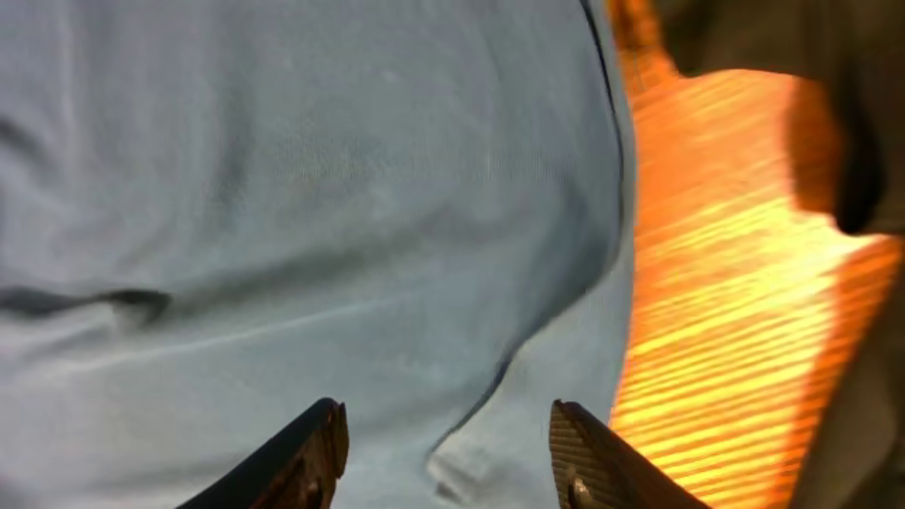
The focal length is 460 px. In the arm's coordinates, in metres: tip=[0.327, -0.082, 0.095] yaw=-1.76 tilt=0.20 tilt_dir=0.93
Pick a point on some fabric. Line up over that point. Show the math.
Fabric: at (318, 177)
Spot straight below the gripper: (494, 252)
Gap right in the picture ≈ -0.078 m
Gap up in the picture ≈ 0.028 m
Picture right, in the arm's axes = (cos(yaw), sin(yaw)) = (cos(-1.76), sin(-1.76)) = (-0.188, -0.982)
Picture up, in the arm's axes = (-sin(yaw), cos(yaw)) = (0.982, -0.188)
Move = gap right × picture right + gap up × picture up = -0.078 × (-0.188, -0.982) + 0.028 × (0.982, -0.188) = (0.042, 0.071) m
New position = tip + move = (0.327, -0.082) + (0.042, 0.071) = (0.369, -0.011) m
Distance to move = √(0.042² + 0.071²) = 0.082 m
Lined up before moving (within 0.02 m)? 0.082 ≥ 0.02, so no
